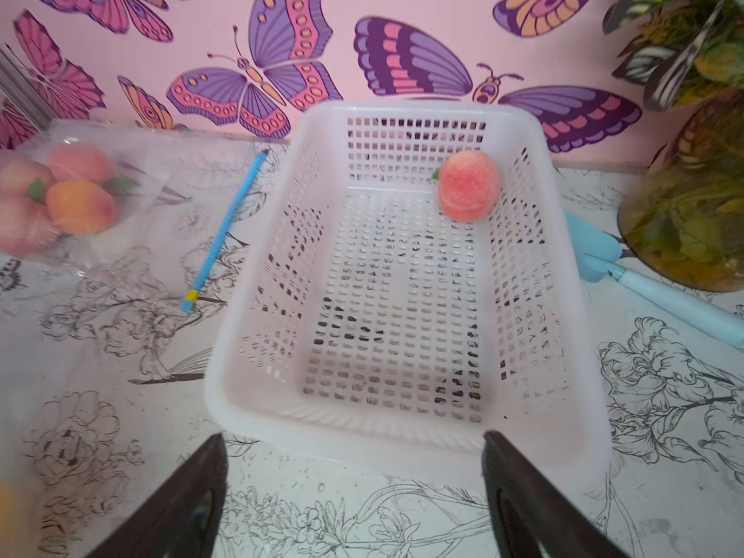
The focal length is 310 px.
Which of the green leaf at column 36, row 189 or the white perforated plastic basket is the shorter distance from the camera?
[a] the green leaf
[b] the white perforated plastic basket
b
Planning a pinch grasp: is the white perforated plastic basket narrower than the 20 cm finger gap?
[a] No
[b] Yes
a
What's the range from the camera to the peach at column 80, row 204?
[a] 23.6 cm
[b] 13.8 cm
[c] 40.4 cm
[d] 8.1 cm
c
